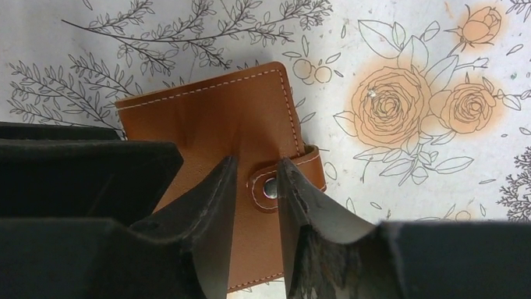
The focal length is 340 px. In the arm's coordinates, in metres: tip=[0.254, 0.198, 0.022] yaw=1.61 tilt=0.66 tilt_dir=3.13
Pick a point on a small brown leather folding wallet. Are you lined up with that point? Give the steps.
Small brown leather folding wallet: at (226, 115)
Spot straight below the gripper: (256, 162)
Gap right in the image ≈ -0.013 m
Gap up in the image ≈ 0.023 m
Image right, in the arm's axes = (cos(yaw), sin(yaw)) = (cos(1.61), sin(1.61)) = (-0.039, 0.999)
Image up, in the arm's axes = (-sin(yaw), cos(yaw)) = (-0.999, -0.039)
Move = gap right × image right + gap up × image up = -0.013 × (-0.039, 0.999) + 0.023 × (-0.999, -0.039) = (-0.022, -0.014) m
Target = tip + move = (0.254, 0.198) + (-0.022, -0.014) = (0.232, 0.184) m
Distance to move = √((-0.022)² + (-0.014)²) = 0.026 m
Lined up (within 0.02 m)? 0.026 ≥ 0.02, so no
